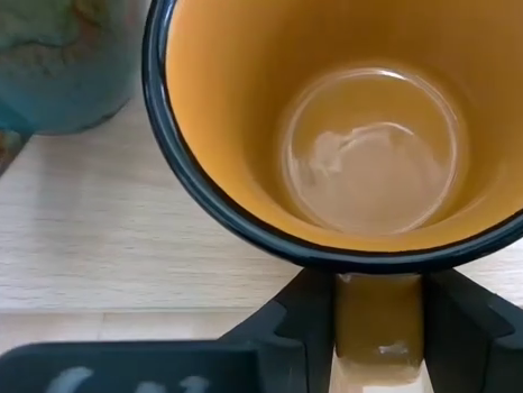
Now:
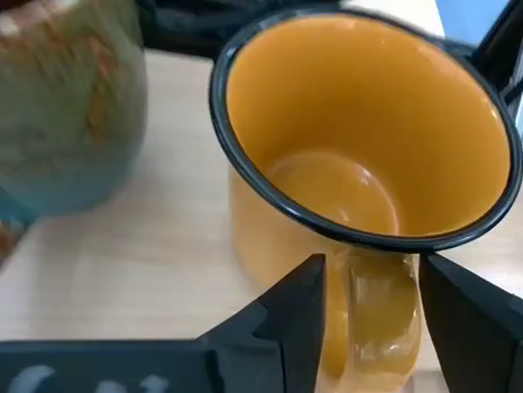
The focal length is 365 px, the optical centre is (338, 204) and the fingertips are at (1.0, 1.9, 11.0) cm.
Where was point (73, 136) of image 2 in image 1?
[59, 24]
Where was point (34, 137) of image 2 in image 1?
[13, 19]
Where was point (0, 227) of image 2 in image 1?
out of view
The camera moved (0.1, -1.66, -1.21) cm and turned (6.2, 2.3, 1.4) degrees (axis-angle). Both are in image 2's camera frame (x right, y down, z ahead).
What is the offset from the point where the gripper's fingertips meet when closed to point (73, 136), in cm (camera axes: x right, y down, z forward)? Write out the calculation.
Match in image 1: (59, 24)
Lens distortion: small
Without the rotation = (59, 24) rotated by (-6.2, -2.3, -1.4) degrees = (45, 73)
Shift in y = 73 - 136 = -63 px
Pixels from centre = 73 - 204 = -131 px
Depth = (focal length * move down - pixels from centre * move ahead) / shift = (365 * (-1.66) - (-131) * (-1.21)) / (-63) = (-605.9 - 158.51) / (-63) = -764.41 / (-63) = 12.1 cm
Right of the camera = (x - centre x) * depth / focal length = (73 - 338) * 12.1 / 365 = -8.8 cm
Down from the camera = (y - centre y) * depth / focal length = (136 - 204) * 12.1 / 365 = -2.3 cm
Offset = (right, down, depth) - fingertips = (-8.8, -2.3, 12.1) - (1.0, 1.9, 11.0) = (-9.8, -4.2, 1.1) cm
Is that point where the fingertips would close? no
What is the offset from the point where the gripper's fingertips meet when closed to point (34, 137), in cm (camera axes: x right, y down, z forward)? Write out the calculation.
Match in image 1: (13, 19)
Lens distortion: small
Without the rotation = (13, 19) rotated by (-6.2, -2.3, -1.4) degrees = (-2, 68)
Shift in y = 68 - 137 = -69 px
Pixels from centre = 68 - 204 = -136 px
Depth = (focal length * move down - pixels from centre * move ahead) / shift = (365 * (-1.66) - (-136) * (-1.21)) / (-69) = (-605.9 - 164.56) / (-69) = -770.46 / (-69) = 11.2 cm
Right of the camera ≈ -9.5 cm
Down from the camera ≈ -2.1 cm
Offset = (right, down, depth) - fingertips = (-9.5, -2.1, 11.2) - (1.0, 1.9, 11.0) = (-10.5, -4.0, 0.2) cm
Is that point where the fingertips would close? no
